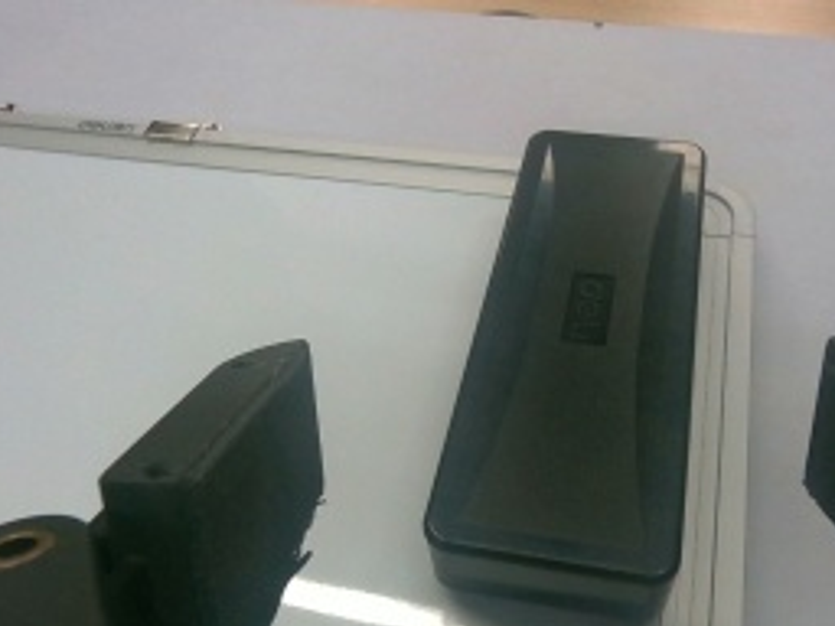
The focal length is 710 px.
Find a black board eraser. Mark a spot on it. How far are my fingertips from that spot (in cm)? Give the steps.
Where the fingertips would meet: pixel (570, 432), depth ≈ 11.2 cm
Black board eraser: pixel (556, 500), depth ≈ 14.1 cm
Ahead = object depth - fingertip depth = 14.1 - 11.2 = 2.9 cm
Right of the fingertips ≈ -0.1 cm
Down from the fingertips ≈ 1.5 cm
Straight-line distance = sqrt(ahead^2 + right^2 + down^2) = sqrt(2.9^2 + (-0.1)^2 + 1.5^2) = 3.3 cm
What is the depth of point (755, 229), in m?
0.232
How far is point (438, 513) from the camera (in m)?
0.141
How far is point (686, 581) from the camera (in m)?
0.160
